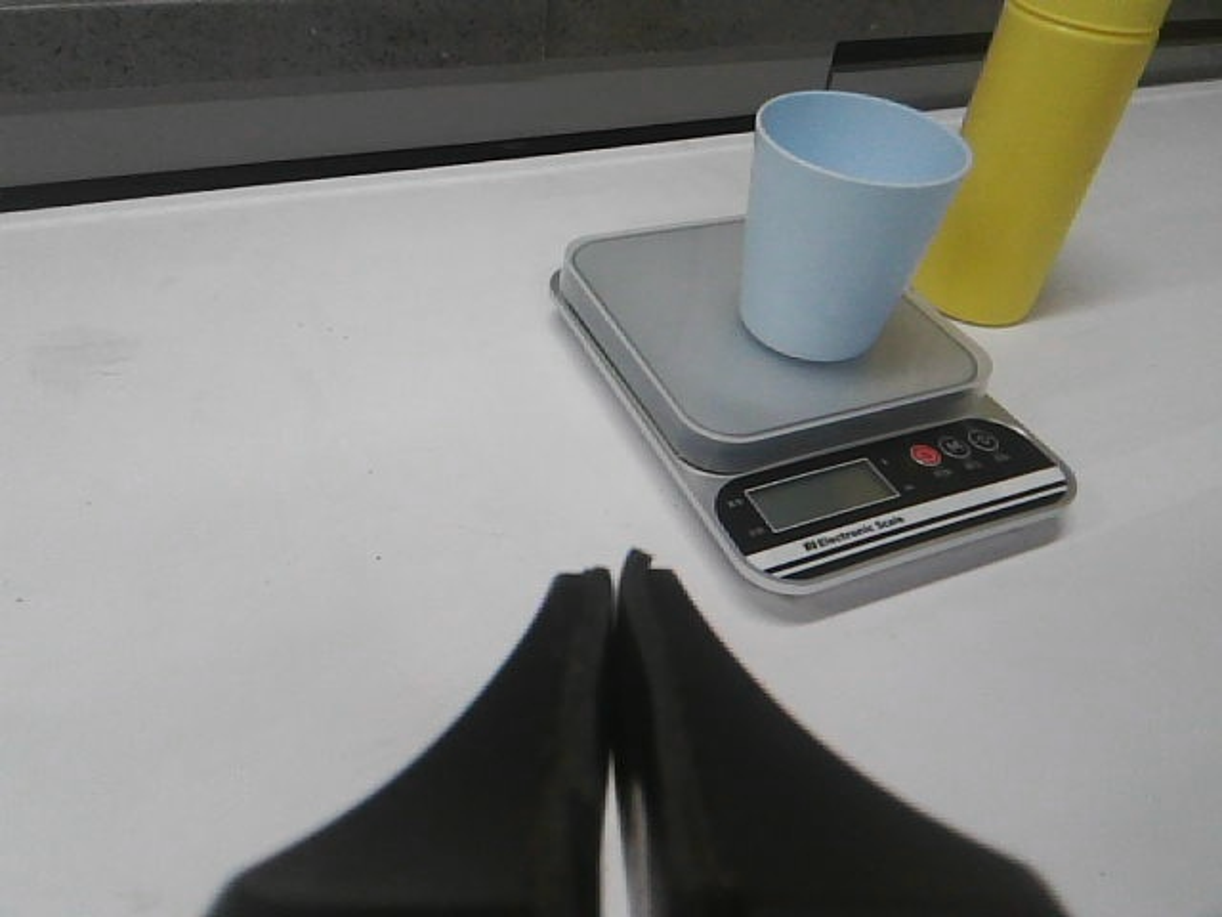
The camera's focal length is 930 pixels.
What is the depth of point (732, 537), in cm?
31.9
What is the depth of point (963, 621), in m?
0.328
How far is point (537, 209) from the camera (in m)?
0.519
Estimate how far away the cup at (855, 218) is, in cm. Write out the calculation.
Real size ≈ 10.0 cm
Edges: (841, 359), (868, 97)
Size in pixels = sqrt((868 - 841)^2 + (359 - 97)^2) = 263 px
Depth = focal length * real size / size in pixels = 930 * 10.0 / 263 = 35.4 cm
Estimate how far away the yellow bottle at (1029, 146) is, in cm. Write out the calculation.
Real size ≈ 6.1 cm
Edges: (965, 122), (1095, 171)
Size in pixels = sqrt((1095 - 965)^2 + (171 - 122)^2) = 139 px
Depth = focal length * real size / size in pixels = 930 * 6.1 / 139 = 40.8 cm
